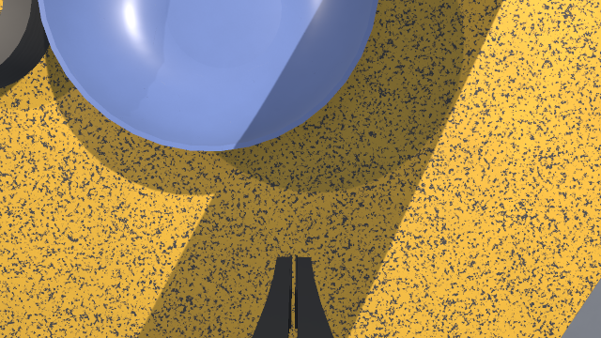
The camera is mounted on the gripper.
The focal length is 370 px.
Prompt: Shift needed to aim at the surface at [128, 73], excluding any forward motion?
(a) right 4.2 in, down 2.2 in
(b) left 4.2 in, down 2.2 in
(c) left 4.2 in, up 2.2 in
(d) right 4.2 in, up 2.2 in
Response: (c) left 4.2 in, up 2.2 in

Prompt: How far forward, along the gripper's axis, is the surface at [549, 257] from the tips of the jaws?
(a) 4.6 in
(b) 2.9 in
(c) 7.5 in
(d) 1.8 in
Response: (a) 4.6 in

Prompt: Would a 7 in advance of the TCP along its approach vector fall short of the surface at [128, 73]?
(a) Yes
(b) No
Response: (b) No

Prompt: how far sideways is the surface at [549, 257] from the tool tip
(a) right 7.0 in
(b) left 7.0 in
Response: (a) right 7.0 in

